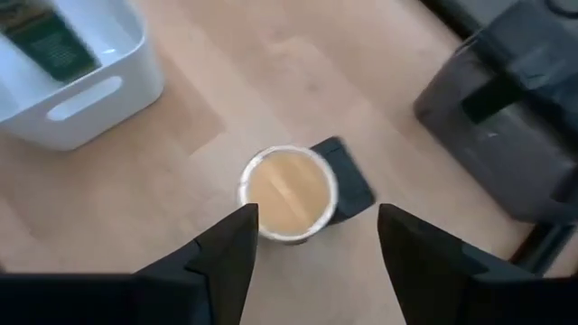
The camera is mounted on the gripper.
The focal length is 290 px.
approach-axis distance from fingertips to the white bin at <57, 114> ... 127 millimetres
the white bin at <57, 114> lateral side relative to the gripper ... left
